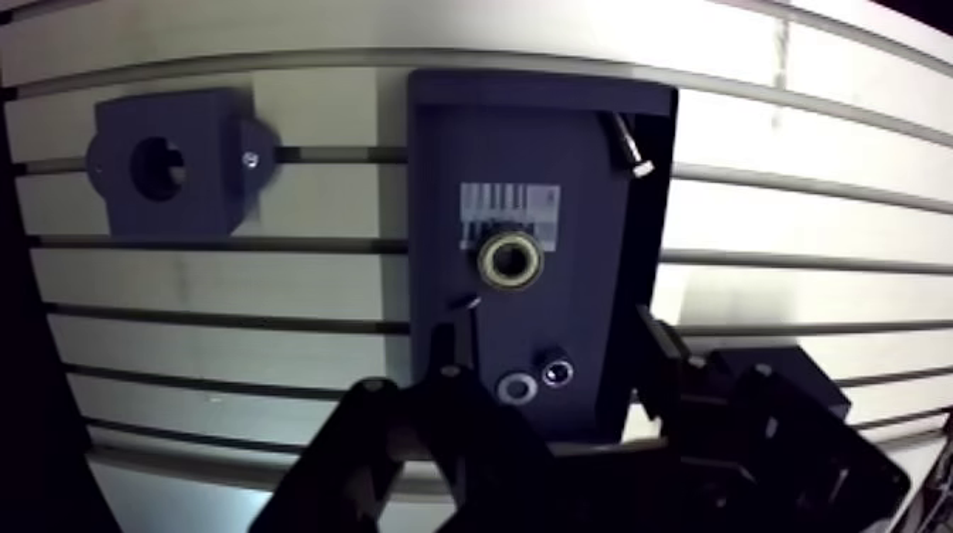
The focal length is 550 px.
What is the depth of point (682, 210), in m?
0.284
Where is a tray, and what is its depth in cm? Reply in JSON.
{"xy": [567, 155], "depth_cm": 26.5}
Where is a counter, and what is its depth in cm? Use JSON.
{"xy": [794, 227], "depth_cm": 28.8}
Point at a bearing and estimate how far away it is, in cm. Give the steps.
Position in the image: (508, 260)
Opposite edges: (477, 260), (542, 260)
Span in pixels = 542 - 477 = 65 px
True span ≈ 3.4 cm
Distance from the camera = focal length × true span / span in pixels = 550 × 3.4 / 65 = 28.8 cm
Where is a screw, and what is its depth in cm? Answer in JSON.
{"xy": [633, 146], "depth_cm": 25.1}
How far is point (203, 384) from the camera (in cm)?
33.2
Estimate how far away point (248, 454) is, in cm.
35.2
